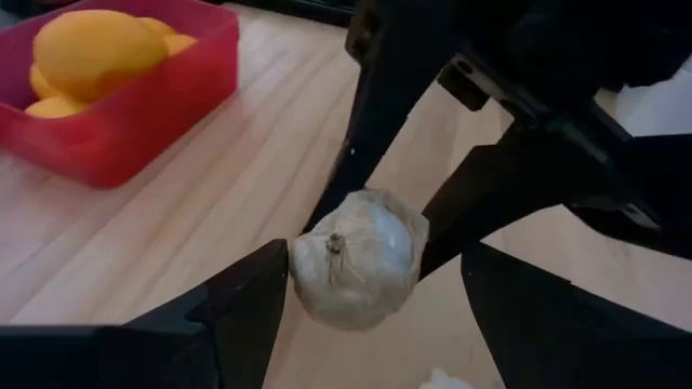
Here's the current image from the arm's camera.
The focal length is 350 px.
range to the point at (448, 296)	21.6 cm
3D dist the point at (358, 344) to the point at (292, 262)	11.2 cm
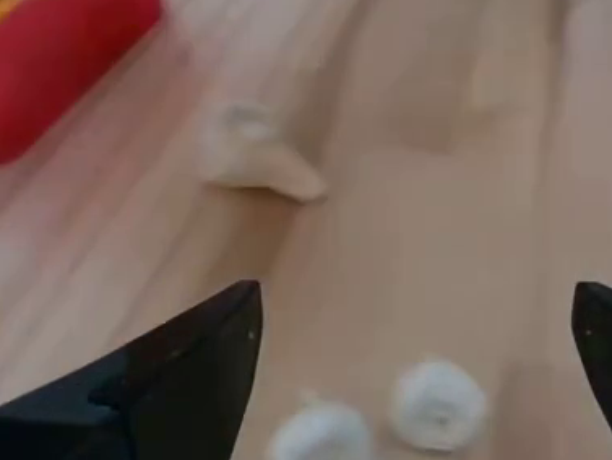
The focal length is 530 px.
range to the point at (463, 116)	29.2 cm
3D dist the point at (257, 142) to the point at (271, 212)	3.5 cm
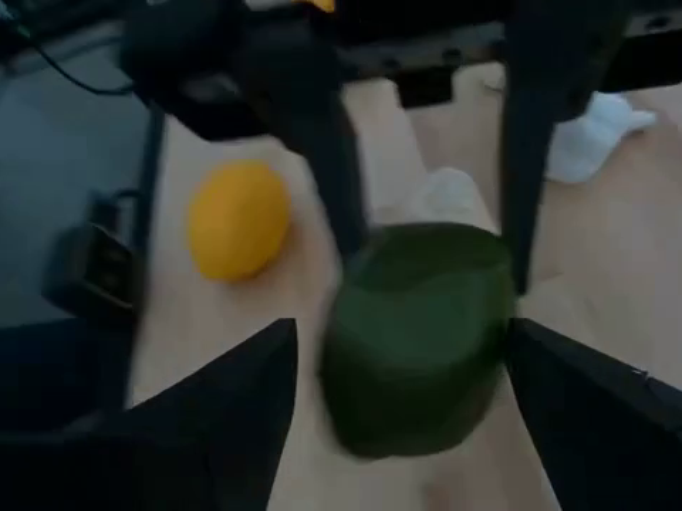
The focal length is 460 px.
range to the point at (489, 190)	26.5 cm
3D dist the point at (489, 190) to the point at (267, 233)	13.2 cm
